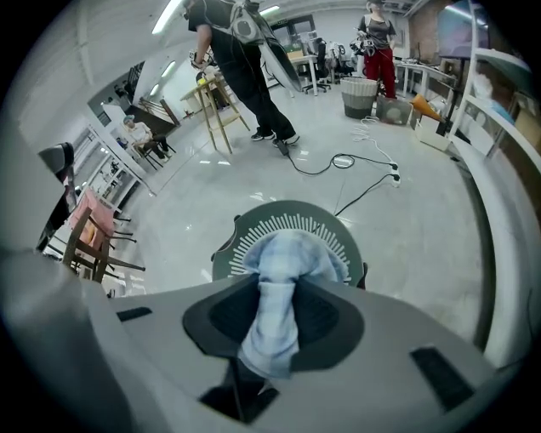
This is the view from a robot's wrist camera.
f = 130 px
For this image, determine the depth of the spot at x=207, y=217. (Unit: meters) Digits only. 0.852
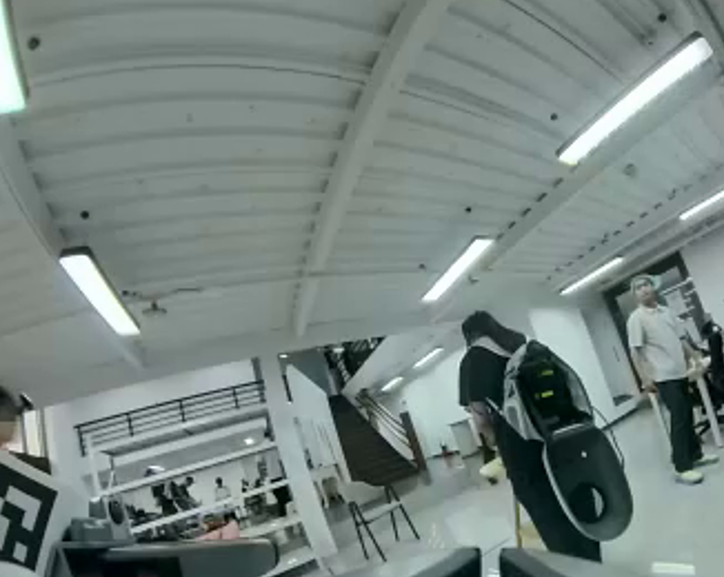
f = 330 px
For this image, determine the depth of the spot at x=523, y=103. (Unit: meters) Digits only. 2.128
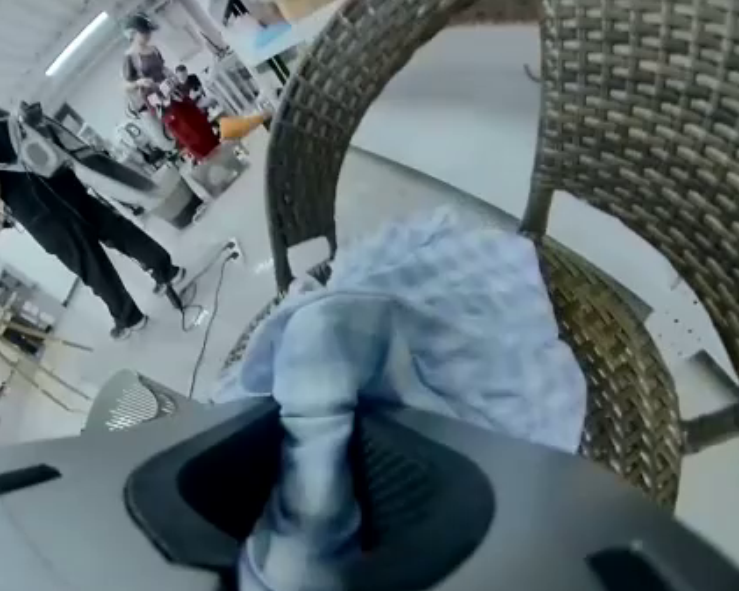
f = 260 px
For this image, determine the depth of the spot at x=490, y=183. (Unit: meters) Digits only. 0.559
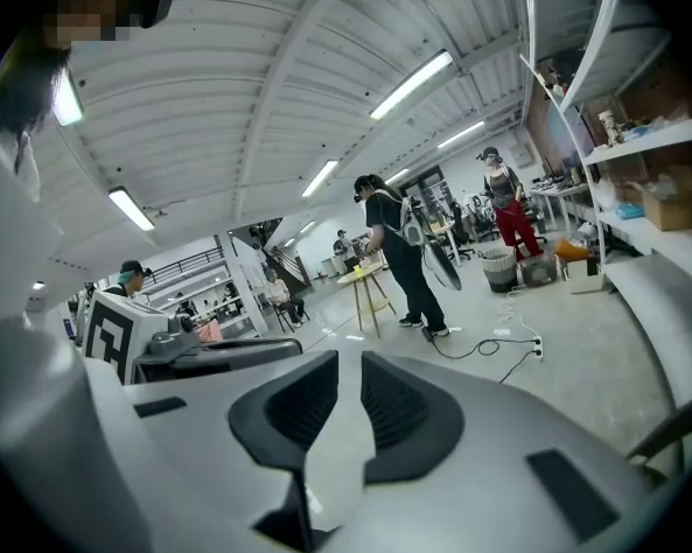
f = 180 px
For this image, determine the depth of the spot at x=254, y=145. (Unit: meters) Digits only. 1.753
